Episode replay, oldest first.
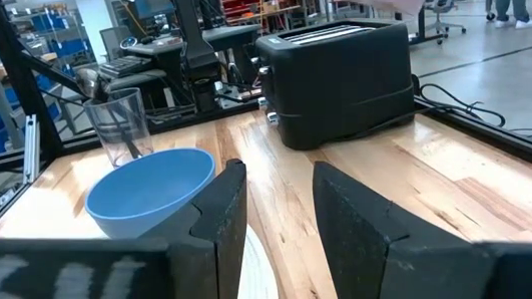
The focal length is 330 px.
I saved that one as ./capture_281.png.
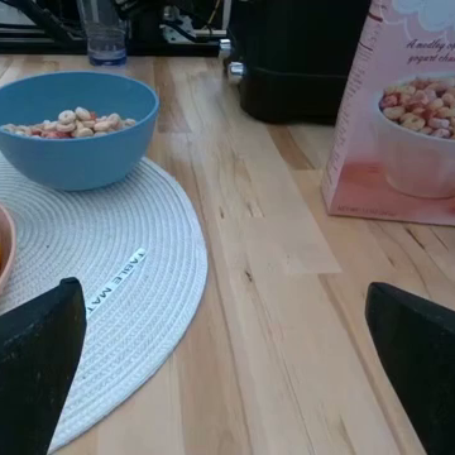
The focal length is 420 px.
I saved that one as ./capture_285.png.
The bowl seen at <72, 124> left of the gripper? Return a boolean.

True

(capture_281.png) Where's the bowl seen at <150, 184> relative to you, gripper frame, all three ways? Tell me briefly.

It needs 0.15 m left, 0.18 m down and 0.28 m forward.

